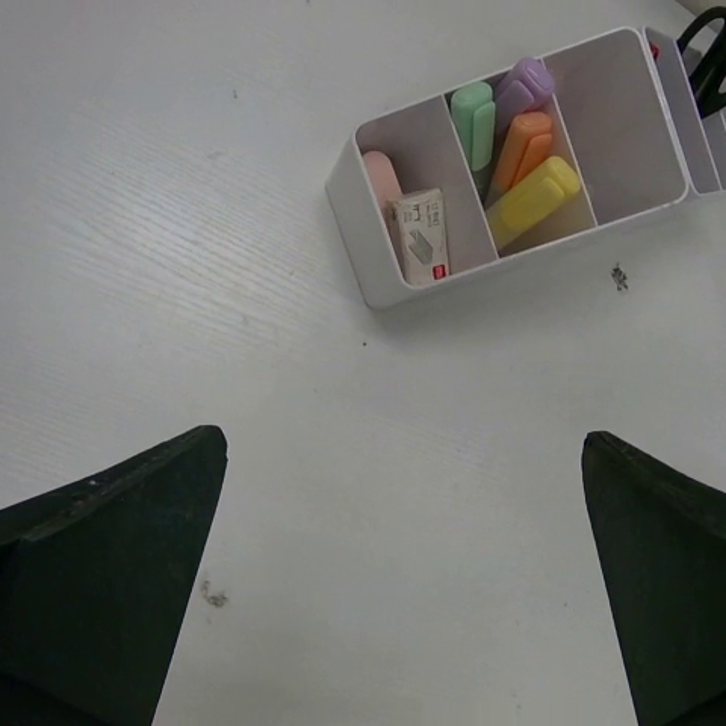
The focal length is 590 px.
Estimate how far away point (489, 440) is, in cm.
40.1
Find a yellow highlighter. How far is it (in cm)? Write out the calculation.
Pixel: (551, 185)
Opposite edges: (516, 185), (543, 218)
Span in pixels = √((543 - 516)² + (218 - 185)²) = 43 px
Real span ≈ 2.3 cm
Distance from the camera = focal length × real span / span in pixels = 590 × 2.3 / 43 = 31.6 cm
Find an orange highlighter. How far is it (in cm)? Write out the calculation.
Pixel: (527, 147)
Opposite edges: (501, 155), (536, 166)
Span in pixels = √((536 - 501)² + (166 - 155)²) = 37 px
Real span ≈ 1.9 cm
Distance from the camera = focal length × real span / span in pixels = 590 × 1.9 / 37 = 30.3 cm
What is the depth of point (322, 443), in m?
0.360
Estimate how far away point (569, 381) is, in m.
0.429
